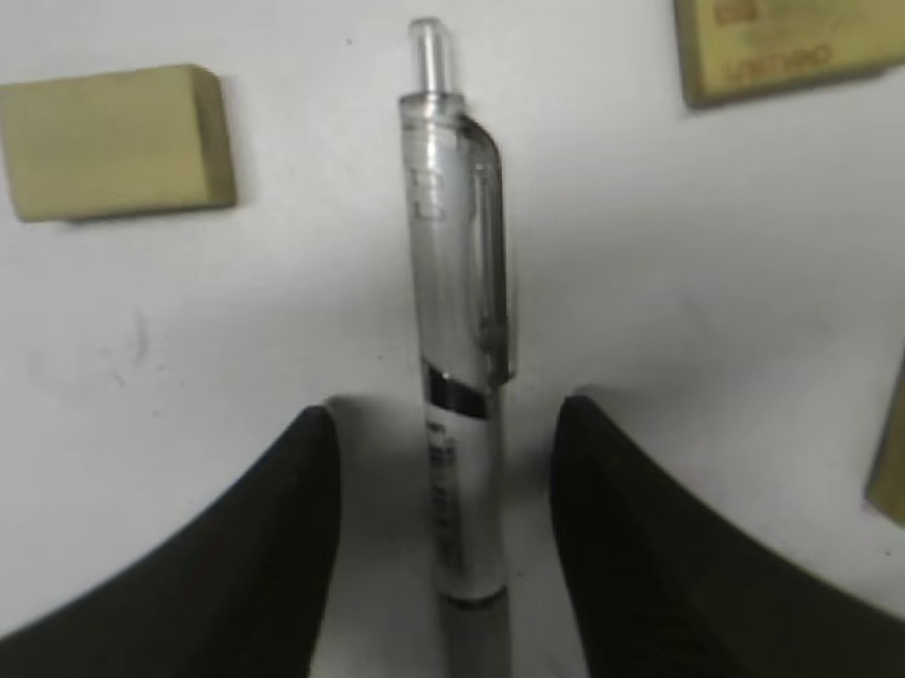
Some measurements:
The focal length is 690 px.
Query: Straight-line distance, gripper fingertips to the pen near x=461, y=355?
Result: about 2.1 cm
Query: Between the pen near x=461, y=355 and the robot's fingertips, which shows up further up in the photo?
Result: the pen near x=461, y=355
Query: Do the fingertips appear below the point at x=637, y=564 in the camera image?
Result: no
